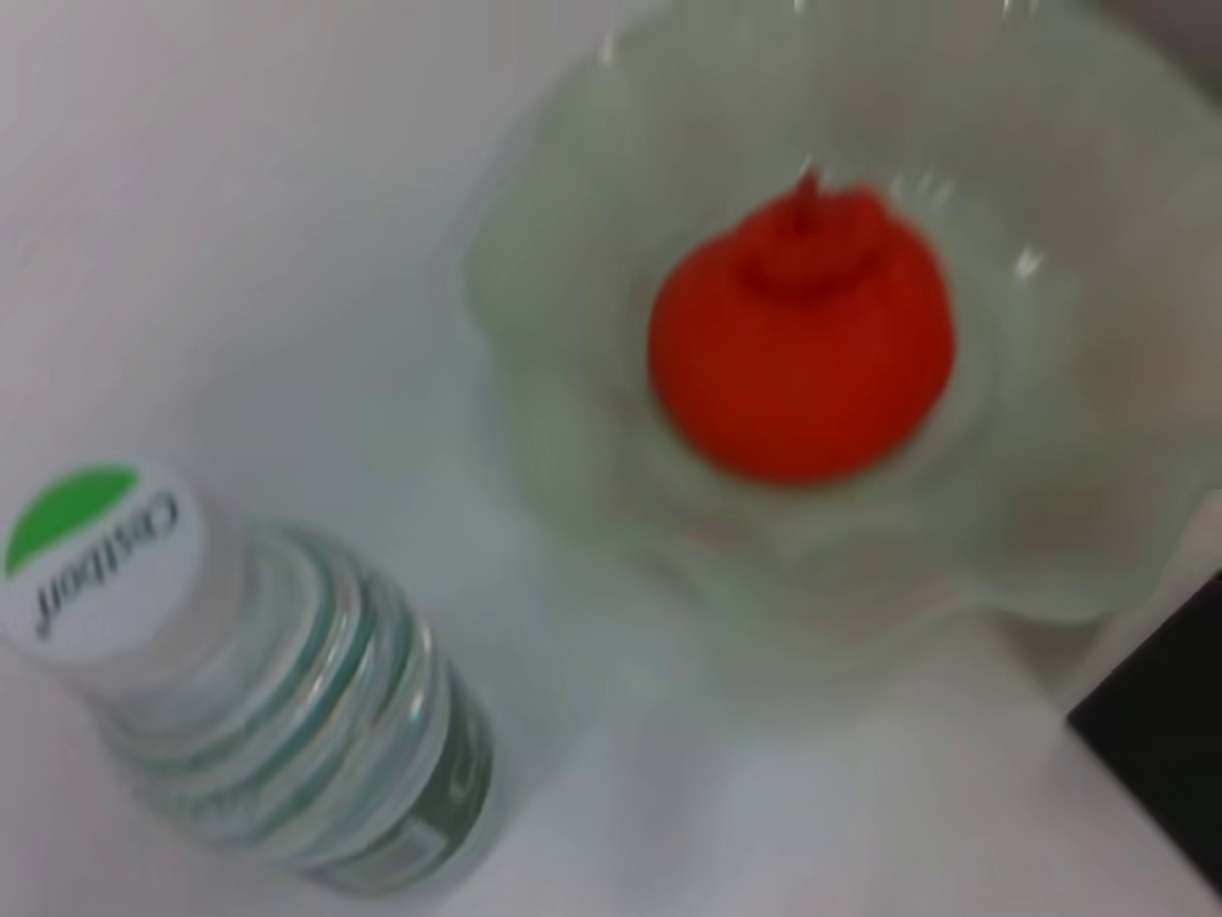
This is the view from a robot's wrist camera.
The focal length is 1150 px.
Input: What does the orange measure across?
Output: ~8.6cm
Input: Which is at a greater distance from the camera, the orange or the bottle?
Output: the orange
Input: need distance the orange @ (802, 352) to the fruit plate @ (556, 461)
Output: ~7.2cm
